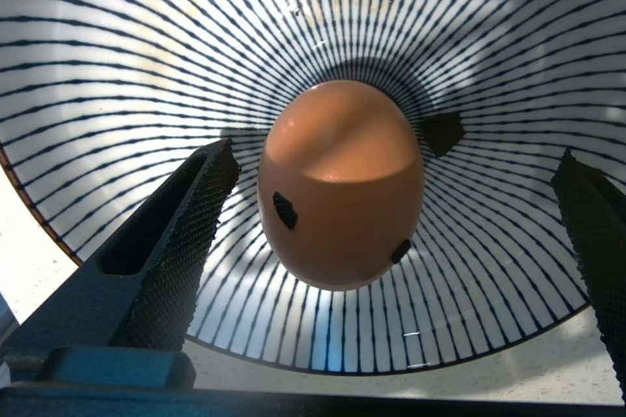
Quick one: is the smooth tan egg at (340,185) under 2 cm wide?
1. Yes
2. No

2. No

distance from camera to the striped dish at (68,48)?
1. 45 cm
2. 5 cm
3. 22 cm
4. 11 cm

4. 11 cm

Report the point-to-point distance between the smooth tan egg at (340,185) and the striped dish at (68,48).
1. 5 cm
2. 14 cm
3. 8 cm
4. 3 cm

3. 8 cm

